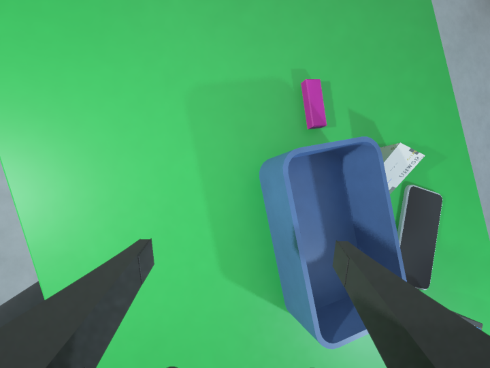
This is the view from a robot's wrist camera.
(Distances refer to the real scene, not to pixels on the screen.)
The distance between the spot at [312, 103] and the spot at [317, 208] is 5.5 in.
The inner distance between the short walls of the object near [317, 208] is 7.9 in.
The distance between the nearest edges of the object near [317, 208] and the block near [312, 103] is 1.1 in.
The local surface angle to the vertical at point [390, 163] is 54°.
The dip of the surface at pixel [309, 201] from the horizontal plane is 0°.
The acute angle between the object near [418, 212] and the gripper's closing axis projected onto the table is 77°.
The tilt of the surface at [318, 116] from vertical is 90°.
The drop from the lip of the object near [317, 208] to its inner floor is 2.6 in.
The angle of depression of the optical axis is 73°.
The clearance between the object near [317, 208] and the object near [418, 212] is 1.8 in.
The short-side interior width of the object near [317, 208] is 4.5 in.
